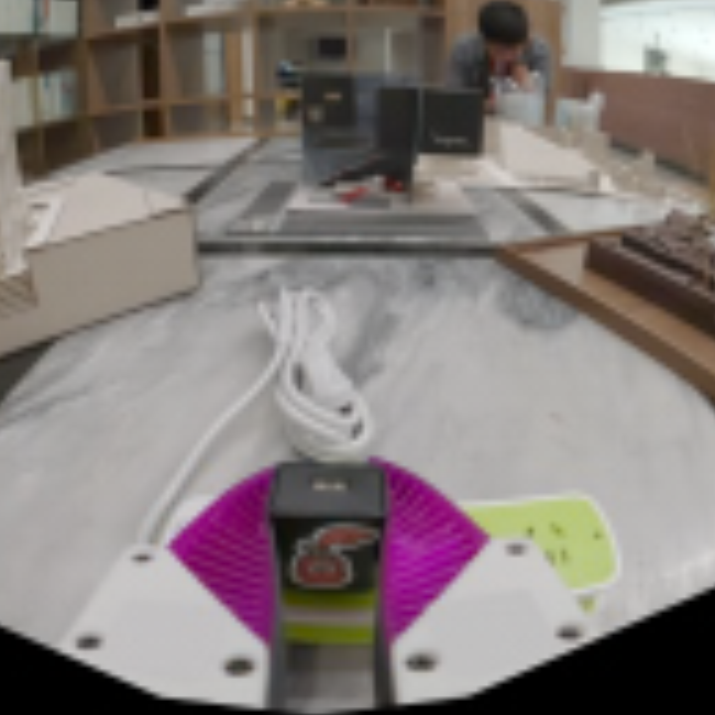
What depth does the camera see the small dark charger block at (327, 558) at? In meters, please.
0.14 m

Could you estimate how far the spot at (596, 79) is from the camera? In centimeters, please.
561 cm

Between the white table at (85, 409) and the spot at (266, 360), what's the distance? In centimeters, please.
14 cm

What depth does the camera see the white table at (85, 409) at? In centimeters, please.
30 cm

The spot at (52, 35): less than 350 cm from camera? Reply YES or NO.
YES

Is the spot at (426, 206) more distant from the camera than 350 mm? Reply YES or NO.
YES

